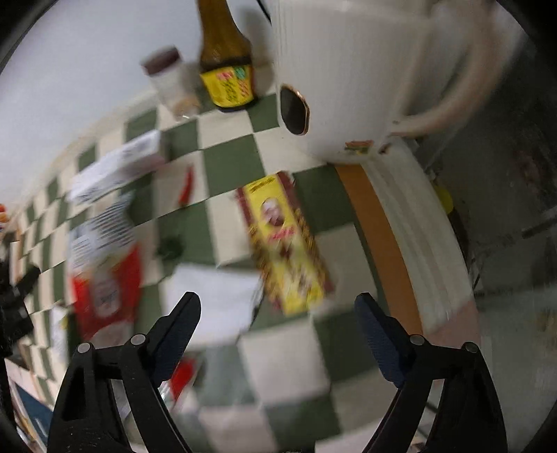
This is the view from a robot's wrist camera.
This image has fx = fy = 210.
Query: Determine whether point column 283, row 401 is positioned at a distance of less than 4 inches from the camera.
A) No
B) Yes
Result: A
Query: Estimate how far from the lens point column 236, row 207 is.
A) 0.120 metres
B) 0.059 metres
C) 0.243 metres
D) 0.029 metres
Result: C
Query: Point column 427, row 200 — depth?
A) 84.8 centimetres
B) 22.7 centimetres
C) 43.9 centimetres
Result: B
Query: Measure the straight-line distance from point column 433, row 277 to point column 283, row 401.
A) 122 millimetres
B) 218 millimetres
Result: B
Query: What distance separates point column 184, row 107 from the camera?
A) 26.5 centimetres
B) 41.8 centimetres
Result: A
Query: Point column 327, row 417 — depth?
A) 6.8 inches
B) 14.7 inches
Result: A
